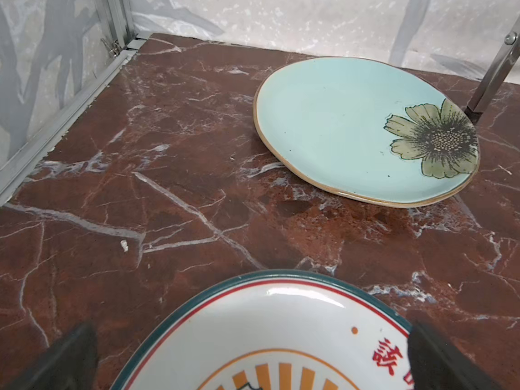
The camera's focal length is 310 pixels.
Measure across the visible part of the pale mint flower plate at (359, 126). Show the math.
Real span: about 19.3 cm
Edge pixels: (255, 98), (478, 162)
Apparent span = sqrt((478 - 255)^2 + (162 - 98)^2) = 232 px
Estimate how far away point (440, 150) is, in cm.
27.2
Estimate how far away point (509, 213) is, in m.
0.244
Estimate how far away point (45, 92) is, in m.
0.351
